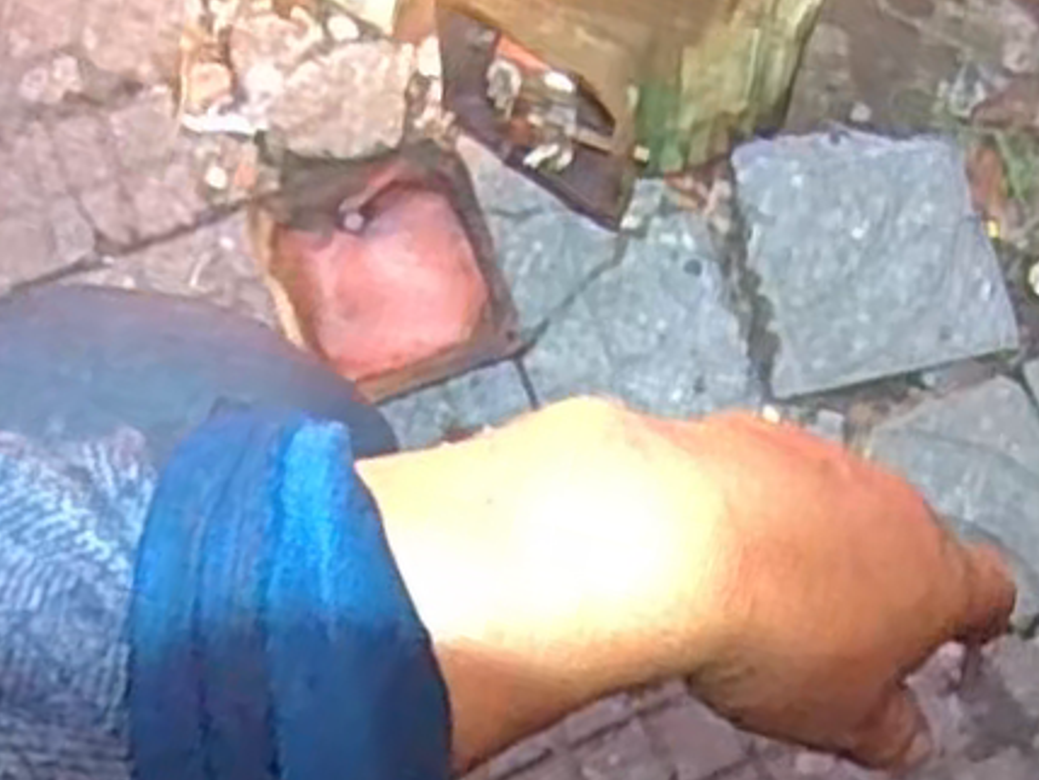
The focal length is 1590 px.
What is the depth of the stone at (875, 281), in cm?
87.4
